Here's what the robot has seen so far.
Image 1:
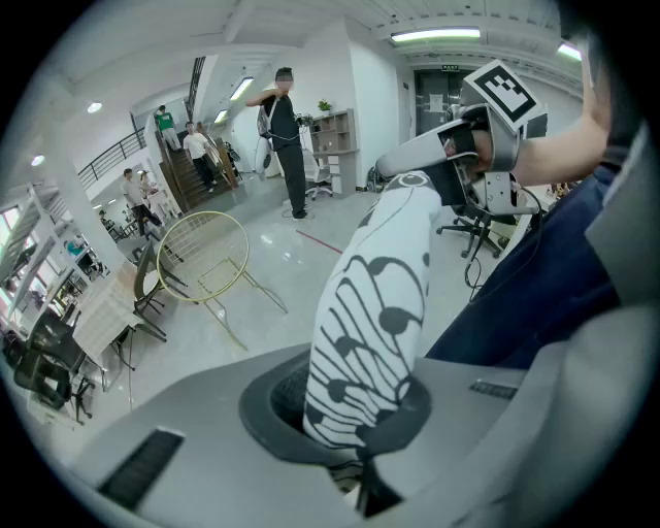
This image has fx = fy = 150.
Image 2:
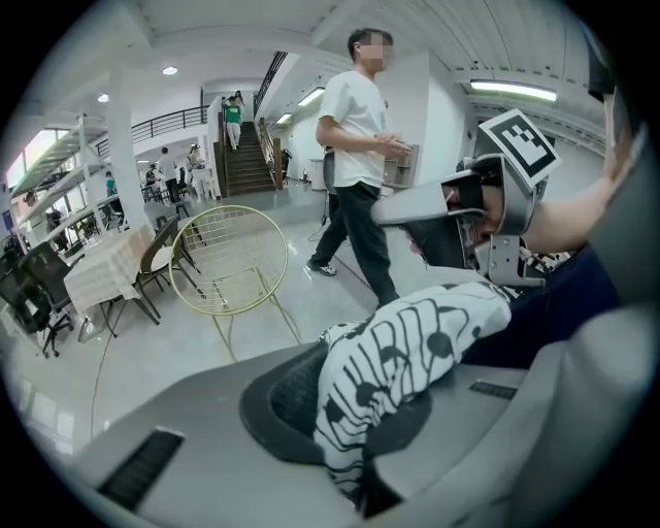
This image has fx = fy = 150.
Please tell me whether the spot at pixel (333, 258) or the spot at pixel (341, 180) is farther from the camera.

The spot at pixel (333, 258) is deeper.

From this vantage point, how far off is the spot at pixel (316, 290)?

About 4.0 ft from the camera.

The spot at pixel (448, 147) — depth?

About 5.9 ft from the camera.

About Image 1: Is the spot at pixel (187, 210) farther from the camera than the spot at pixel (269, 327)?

yes

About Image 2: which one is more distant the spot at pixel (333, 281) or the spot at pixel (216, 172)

The spot at pixel (216, 172) is more distant.

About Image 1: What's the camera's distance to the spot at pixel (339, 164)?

Somewhere near 6.4 ft.

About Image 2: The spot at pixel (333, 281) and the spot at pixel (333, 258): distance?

The distance is about 1.1 ft.

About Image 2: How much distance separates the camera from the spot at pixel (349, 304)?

Depth: 3.6 ft.

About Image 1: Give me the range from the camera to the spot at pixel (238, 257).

Somewhere near 5.2 ft.

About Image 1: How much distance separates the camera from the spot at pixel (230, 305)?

3.6 ft, roughly.

